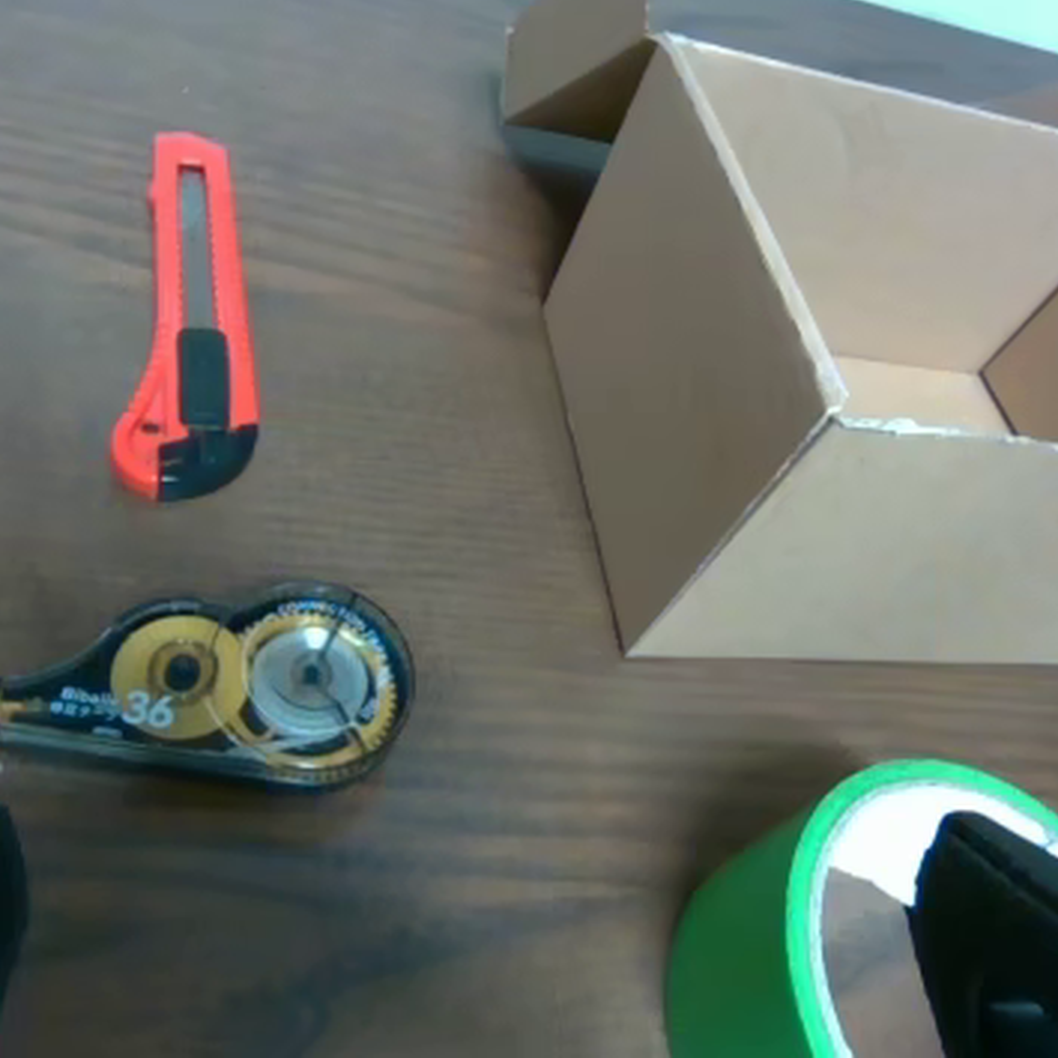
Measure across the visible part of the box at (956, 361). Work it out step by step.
True span ≈ 16.8 cm
Edges: (949, 658), (962, 109)
Span in the image = √((962 − 949)² + (658 − 109)²) = 549 px
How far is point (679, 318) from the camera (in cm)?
25.0
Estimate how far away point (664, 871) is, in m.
0.245
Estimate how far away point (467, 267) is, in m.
0.394
